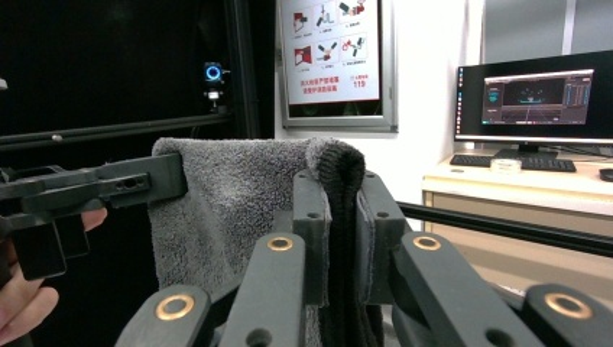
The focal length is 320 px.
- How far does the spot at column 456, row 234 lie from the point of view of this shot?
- Roughly 129.6 cm from the viewpoint.
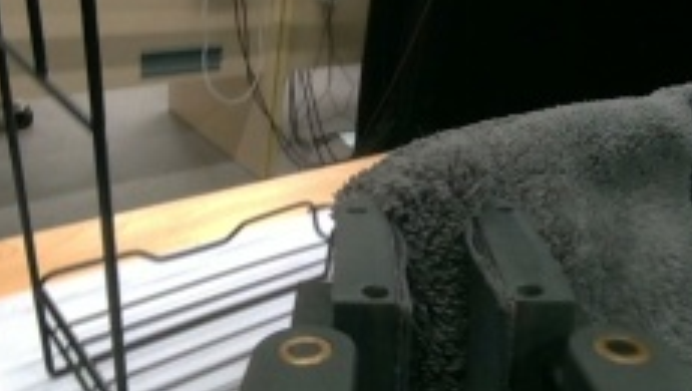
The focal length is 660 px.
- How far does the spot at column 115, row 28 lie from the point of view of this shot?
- Roughly 147.3 cm from the viewpoint.
